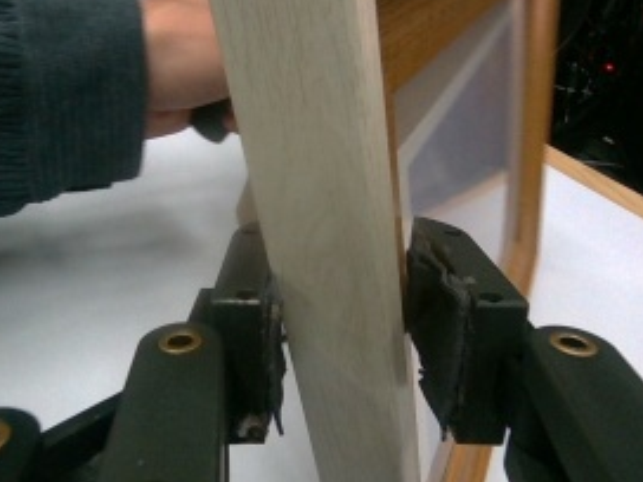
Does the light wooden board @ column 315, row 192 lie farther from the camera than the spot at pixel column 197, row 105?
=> no
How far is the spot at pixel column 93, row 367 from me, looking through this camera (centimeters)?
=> 22.5 centimeters
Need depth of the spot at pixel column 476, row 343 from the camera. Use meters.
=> 0.078 meters
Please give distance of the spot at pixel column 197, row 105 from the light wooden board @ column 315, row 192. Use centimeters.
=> 17.8 centimeters
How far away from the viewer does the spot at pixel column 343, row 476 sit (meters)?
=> 0.109 meters
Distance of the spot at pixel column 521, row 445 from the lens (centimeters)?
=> 7.6 centimeters
